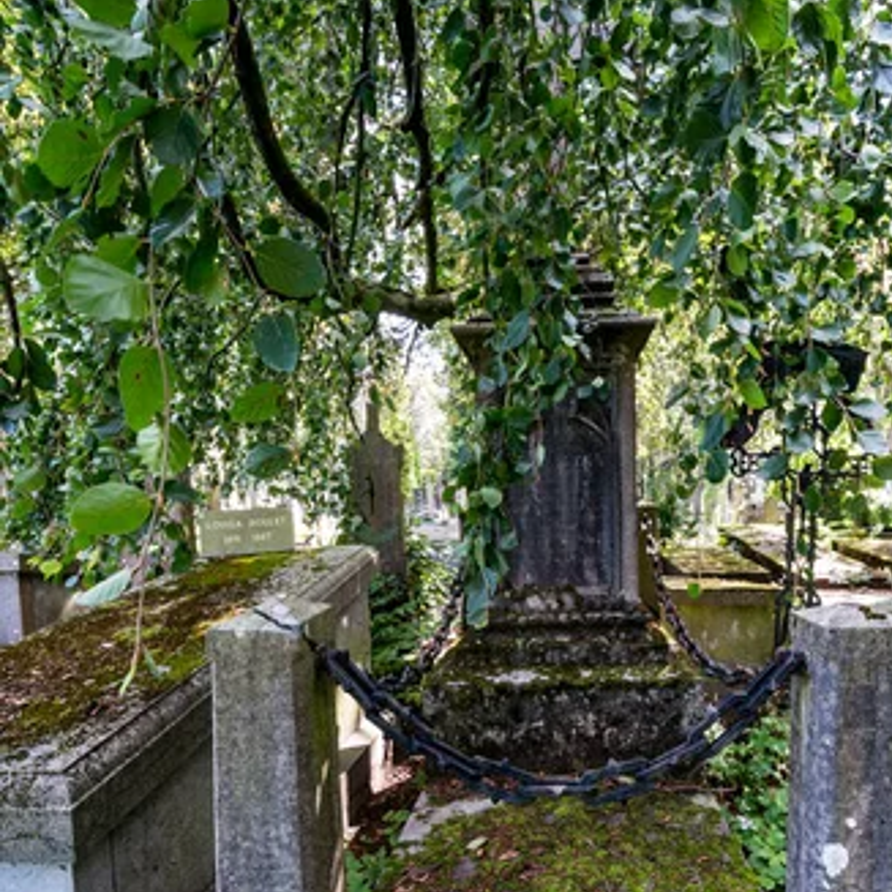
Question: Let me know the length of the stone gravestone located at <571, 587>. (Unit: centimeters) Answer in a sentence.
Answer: The object referred to as the stone gravestone located at <571, 587> is roughly 138 cm long.

